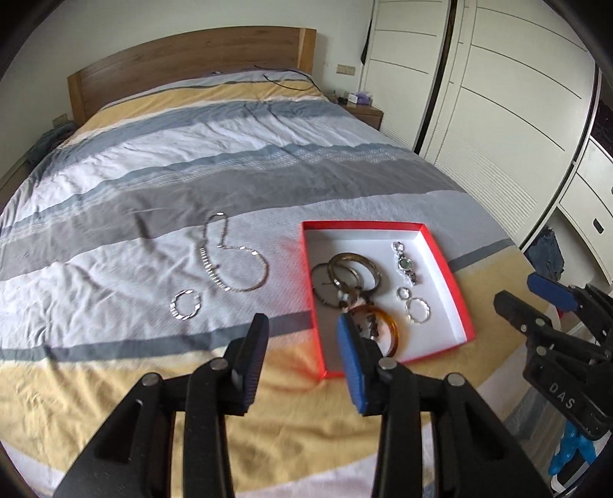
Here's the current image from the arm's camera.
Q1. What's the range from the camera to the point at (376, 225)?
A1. Looks like 34.0 cm.

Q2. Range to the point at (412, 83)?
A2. The camera is 111.0 cm from the point at (412, 83).

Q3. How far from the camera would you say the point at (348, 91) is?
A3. Estimated at 160.9 cm.

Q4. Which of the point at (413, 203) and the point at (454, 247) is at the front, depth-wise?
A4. The point at (454, 247) is closer.

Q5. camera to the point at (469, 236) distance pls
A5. That's 39.0 cm.

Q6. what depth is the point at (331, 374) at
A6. Around 19.9 cm.

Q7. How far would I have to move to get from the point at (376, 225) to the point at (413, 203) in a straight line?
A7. Roughly 15.7 cm.

